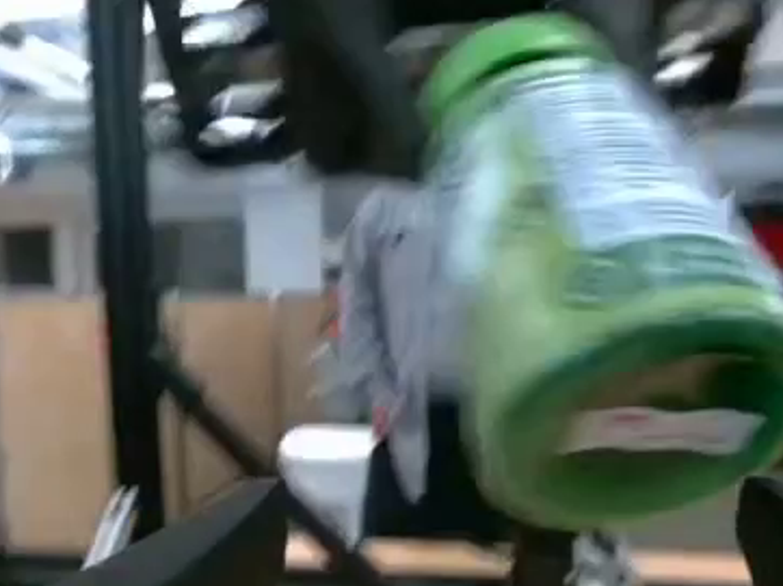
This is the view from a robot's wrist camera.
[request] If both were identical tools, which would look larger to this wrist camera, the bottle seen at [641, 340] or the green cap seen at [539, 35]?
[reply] The bottle
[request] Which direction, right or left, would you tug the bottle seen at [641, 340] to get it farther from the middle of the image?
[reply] Right
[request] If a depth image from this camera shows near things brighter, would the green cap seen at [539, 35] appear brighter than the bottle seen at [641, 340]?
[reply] No
